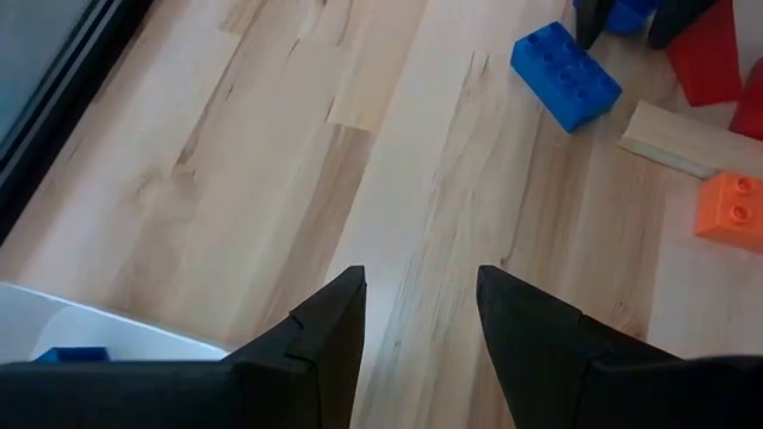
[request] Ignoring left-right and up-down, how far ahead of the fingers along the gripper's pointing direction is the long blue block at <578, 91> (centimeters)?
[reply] 14 centimetres
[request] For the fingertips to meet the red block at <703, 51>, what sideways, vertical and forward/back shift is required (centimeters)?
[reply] Right 18 centimetres; up 7 centimetres; forward 16 centimetres
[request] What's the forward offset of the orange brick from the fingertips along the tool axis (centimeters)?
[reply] 9 centimetres
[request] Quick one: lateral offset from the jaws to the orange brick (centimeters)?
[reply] Right 16 centimetres
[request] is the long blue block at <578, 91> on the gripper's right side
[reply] Yes
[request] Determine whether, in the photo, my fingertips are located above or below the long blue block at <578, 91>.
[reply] Below
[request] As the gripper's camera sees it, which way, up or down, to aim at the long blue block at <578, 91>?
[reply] Up
